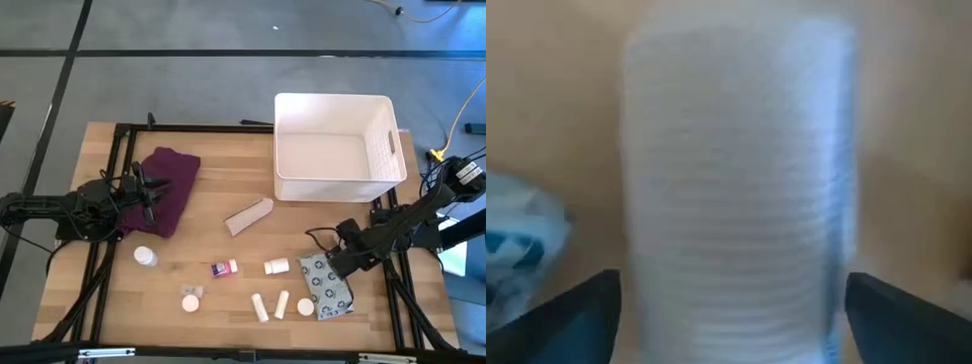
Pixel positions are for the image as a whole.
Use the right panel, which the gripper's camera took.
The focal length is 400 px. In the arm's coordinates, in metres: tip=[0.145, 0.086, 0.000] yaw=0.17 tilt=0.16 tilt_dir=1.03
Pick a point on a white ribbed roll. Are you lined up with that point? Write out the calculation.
White ribbed roll: at (736, 219)
Spot straight below the gripper: (737, 286)
Error right in the picture ~ -0.003 m
Error up in the picture ~ 0.023 m
Picture right, in the arm's axes = (cos(yaw), sin(yaw)) = (cos(0.17), sin(0.17)) = (0.986, 0.169)
Picture up, in the arm's axes = (-sin(yaw), cos(yaw)) = (-0.169, 0.986)
Move = error right * picture right + error up * picture up = -0.003 * (0.986, 0.169) + 0.023 * (-0.169, 0.986) = (-0.007, 0.022) m
Target = tip + move = (0.145, 0.086) + (-0.007, 0.022) = (0.138, 0.108) m
Length of the move = sqrt((-0.007)**2 + 0.022**2) = 0.023 m
Lined up (within 0.02 m)? 0.023 >= 0.02, so no
